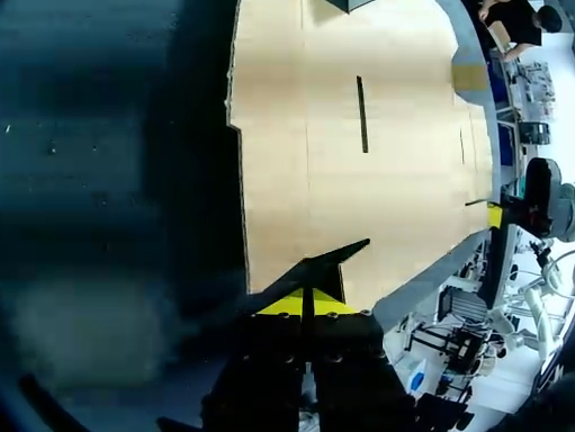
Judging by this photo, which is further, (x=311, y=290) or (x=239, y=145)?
(x=311, y=290)

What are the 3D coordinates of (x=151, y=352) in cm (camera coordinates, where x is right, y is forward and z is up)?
(-5.5, 7.1, -5.4)

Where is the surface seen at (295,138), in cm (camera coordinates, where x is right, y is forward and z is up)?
(0.3, 9.0, 3.0)

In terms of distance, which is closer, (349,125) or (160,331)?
(160,331)

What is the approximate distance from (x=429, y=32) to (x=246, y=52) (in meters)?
0.22

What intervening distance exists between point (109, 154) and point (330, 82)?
3.79 inches

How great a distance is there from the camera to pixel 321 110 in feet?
0.32

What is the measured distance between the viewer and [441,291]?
1.39 metres

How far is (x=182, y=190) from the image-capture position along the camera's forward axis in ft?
0.25

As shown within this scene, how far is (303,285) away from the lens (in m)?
0.10

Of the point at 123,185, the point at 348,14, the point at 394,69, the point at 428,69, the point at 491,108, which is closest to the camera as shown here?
the point at 123,185

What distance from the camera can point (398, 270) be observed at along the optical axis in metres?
0.14

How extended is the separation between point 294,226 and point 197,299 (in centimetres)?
4.8

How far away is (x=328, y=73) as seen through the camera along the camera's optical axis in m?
0.10

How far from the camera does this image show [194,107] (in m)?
0.07

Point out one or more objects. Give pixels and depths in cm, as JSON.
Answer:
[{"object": "cardboard", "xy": [352, 164], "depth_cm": 11.1}]

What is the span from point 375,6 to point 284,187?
6.06 inches

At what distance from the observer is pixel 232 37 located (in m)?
0.07
